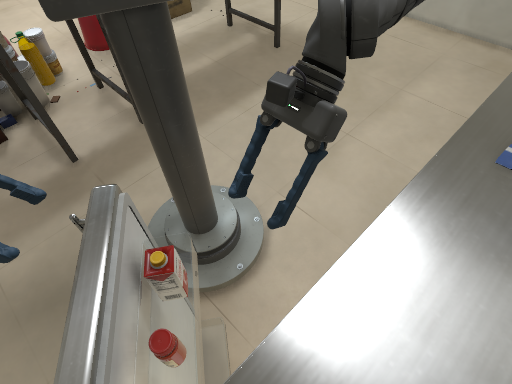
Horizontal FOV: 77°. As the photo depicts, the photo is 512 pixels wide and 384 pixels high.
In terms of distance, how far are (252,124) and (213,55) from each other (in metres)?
0.894

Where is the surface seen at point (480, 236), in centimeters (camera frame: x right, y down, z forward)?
(29.9, 5.9, 42.9)

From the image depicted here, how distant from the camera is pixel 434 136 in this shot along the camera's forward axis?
185.2cm

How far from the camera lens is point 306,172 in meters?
0.400

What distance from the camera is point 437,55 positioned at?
2.382m

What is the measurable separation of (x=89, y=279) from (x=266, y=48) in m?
2.444

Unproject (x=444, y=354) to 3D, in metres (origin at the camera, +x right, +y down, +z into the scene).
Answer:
(0.201, 0.173, 0.344)

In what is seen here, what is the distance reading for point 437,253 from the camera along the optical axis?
0.417 metres

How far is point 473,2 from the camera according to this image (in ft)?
7.853

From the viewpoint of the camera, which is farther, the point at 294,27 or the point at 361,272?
the point at 294,27

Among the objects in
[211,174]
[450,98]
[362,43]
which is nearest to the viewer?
[362,43]

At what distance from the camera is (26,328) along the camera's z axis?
4.178 feet

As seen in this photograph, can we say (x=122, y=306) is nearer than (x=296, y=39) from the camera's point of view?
Yes

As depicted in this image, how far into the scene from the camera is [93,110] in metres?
2.138

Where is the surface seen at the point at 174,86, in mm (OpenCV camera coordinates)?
(-209, -270, 826)

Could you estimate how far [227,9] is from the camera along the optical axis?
2.693m

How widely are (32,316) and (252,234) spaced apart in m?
0.952

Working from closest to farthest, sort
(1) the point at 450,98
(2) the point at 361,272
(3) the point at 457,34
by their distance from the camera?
1. (2) the point at 361,272
2. (1) the point at 450,98
3. (3) the point at 457,34

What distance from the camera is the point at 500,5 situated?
2292 millimetres

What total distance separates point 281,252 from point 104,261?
100.8 centimetres

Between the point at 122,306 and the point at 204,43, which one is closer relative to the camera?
the point at 122,306

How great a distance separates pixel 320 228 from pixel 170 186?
733mm

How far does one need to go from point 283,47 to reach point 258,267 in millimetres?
1877
